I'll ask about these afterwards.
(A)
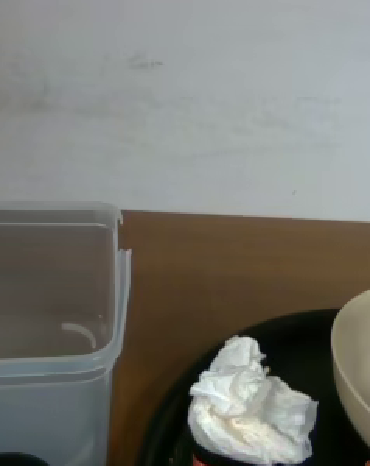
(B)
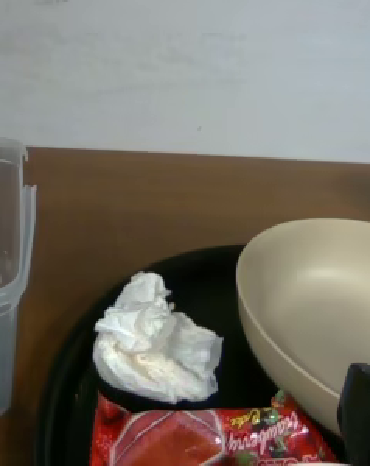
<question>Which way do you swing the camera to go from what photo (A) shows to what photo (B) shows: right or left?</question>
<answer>right</answer>
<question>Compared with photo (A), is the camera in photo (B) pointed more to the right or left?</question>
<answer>right</answer>
